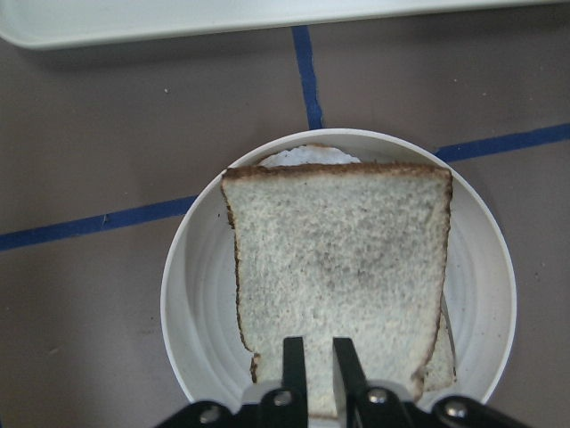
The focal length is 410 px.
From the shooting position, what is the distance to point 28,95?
252 mm

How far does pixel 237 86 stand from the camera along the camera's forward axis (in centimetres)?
25.0

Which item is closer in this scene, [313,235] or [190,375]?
[313,235]

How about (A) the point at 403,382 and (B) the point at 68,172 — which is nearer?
(A) the point at 403,382

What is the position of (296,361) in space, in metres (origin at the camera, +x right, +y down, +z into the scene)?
(0.003, 0.049, 0.137)

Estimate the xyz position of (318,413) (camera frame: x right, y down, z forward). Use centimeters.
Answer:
(1.6, 10.4, 21.6)

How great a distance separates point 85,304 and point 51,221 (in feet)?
0.18

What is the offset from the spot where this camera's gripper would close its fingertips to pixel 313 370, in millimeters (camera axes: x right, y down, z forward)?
(2, 25, 58)

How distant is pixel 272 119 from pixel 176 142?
0.06 metres

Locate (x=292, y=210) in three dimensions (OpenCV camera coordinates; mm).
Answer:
(3, -2, 201)

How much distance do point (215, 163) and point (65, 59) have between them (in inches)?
4.35

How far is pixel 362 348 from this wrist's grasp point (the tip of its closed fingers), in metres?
0.06

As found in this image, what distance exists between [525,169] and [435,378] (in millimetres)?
136

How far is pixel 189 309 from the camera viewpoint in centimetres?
24.3

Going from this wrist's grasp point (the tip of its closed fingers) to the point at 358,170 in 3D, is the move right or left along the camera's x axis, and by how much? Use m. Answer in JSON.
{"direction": "right", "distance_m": 0.022}

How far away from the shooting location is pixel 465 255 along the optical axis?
0.793ft

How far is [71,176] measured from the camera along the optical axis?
0.25 m

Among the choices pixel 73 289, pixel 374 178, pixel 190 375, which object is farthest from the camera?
pixel 73 289

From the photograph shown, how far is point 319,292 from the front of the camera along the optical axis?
20.9cm

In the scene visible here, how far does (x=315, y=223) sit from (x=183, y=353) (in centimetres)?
11.1

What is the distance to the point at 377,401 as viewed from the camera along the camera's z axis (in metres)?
0.11

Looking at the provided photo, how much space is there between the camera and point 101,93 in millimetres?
251

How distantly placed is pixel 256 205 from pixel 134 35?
0.13 m

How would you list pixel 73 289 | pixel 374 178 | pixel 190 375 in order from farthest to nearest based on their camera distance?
pixel 73 289 → pixel 190 375 → pixel 374 178

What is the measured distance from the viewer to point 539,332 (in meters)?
0.26

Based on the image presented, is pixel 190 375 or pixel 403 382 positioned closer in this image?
pixel 403 382

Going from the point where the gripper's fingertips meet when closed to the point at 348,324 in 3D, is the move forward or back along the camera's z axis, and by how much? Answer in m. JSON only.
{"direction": "forward", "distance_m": 0.052}
